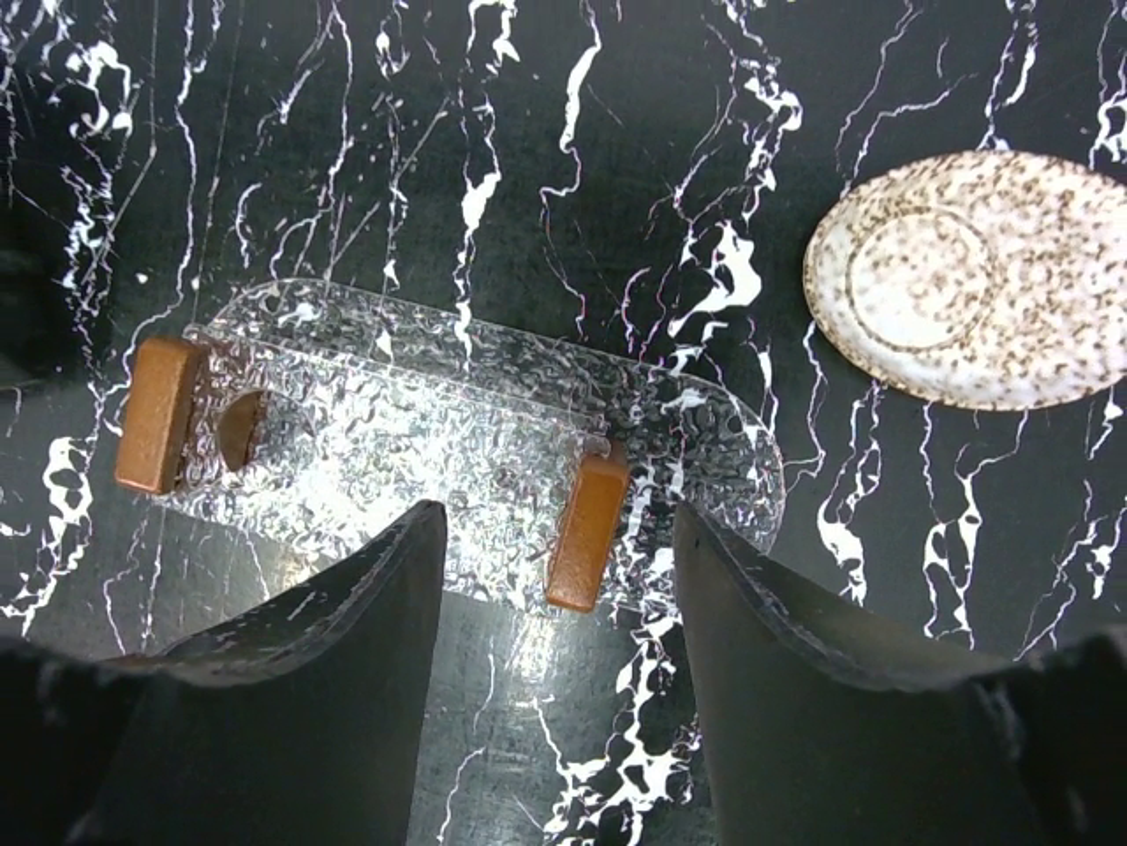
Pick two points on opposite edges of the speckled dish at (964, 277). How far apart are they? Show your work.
True size ≈ 11.3 cm
Edges: (965, 154), (965, 406)
Apparent size = 406 − 154 = 252 px
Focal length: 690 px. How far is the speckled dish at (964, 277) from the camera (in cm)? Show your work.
Distance from the camera = focal length × true size ÷ apparent size = 690 × 11.3 ÷ 252 = 30.9 cm
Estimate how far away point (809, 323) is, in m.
0.328
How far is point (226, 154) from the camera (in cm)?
32.7
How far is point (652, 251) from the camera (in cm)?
32.6
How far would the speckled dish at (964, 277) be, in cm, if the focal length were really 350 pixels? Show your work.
Distance from the camera = focal length × true size ÷ apparent size = 350 × 11.3 ÷ 252 = 15.7 cm
